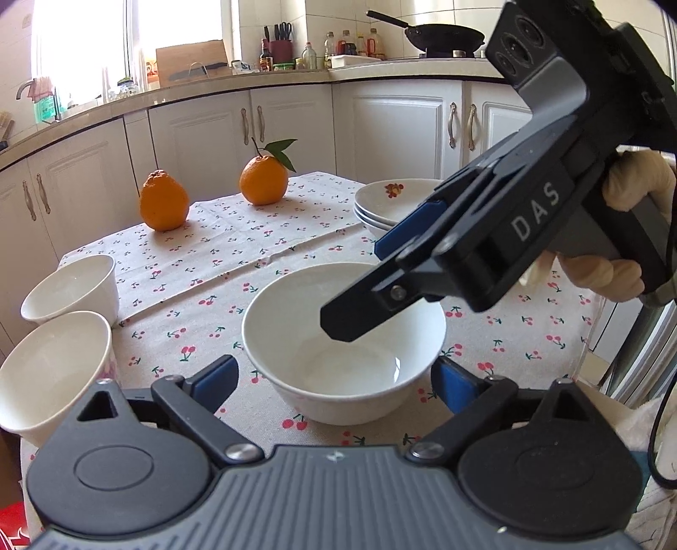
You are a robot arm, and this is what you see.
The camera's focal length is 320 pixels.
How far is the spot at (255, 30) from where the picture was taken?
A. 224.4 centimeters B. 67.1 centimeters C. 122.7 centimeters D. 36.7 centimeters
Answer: C
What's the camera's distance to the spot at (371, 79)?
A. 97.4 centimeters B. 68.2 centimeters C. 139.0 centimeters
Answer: A
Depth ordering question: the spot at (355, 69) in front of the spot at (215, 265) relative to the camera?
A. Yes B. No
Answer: B
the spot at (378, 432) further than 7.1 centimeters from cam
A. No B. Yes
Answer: B
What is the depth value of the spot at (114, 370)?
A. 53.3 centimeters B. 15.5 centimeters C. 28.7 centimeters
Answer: B
